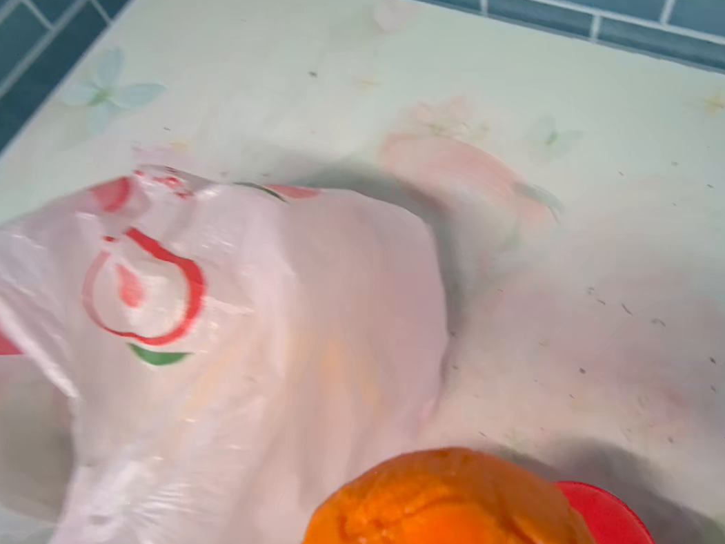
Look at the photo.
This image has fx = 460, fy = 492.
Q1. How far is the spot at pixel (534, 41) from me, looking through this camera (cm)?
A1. Looks like 48.0 cm.

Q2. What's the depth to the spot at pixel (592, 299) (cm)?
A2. It's about 34.4 cm away.

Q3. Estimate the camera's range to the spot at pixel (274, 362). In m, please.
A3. The camera is 0.227 m from the spot at pixel (274, 362).

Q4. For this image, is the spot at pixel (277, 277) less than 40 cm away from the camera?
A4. yes

